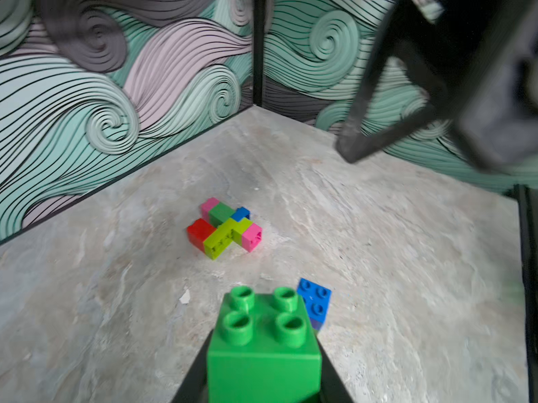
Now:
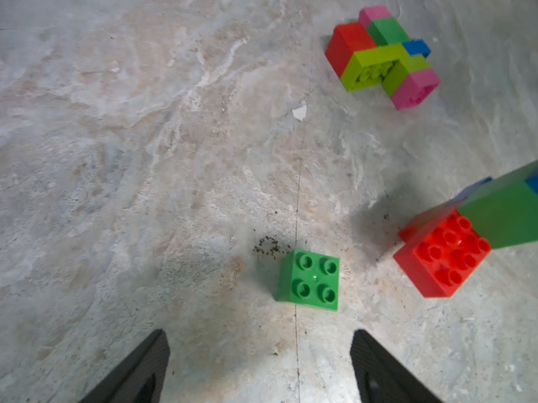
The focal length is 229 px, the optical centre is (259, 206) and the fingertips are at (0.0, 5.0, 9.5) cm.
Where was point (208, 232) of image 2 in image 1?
out of view
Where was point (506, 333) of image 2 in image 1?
[372, 373]
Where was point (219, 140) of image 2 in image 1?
[130, 361]
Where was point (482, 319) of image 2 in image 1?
[354, 374]
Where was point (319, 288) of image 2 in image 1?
out of view
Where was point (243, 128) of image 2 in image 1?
[147, 338]
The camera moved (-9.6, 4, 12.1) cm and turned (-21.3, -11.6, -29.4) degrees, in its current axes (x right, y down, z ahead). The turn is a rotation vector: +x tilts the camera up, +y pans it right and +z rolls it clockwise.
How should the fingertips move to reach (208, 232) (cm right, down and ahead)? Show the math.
In image 1: out of view, so can't triangulate
Depth by eye ≈ 18.6 cm
Right of the camera ≈ -4.1 cm
Down from the camera ≈ 1.9 cm
Offset = (right, down, depth) − fingertips = (-4.1, 1.9, 18.6) − (0.0, 5.0, 9.5) = (-4.1, -3.1, 9.1) cm
Between the fingers? no
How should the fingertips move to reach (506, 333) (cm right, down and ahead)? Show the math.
In image 1: (372, 373)
Lens distortion: small
With the camera's turn undone = (372, 373) rotated by (21.3, 11.6, 29.4) degrees = (334, 314)
Shift in x = 334 − 506 = -172 px
Pixels from centre = 334 − 259 = 75 px
Depth = (focal length × move right − pixels from centre × move ahead) ÷ shift = (229 × (-9.6) − 75 × 12.1) ÷ (-172) = (-2198.4 − 907.5) ÷ (-172) = -3105.9 ÷ (-172) = 18.1 cm
Right of the camera ≈ 19.7 cm
Down from the camera ≈ 9.4 cm
Offset = (right, down, depth) − fingertips = (19.7, 9.4, 18.1) − (0.0, 5.0, 9.5) = (19.7, 4.4, 8.6) cm
Between the fingers? no
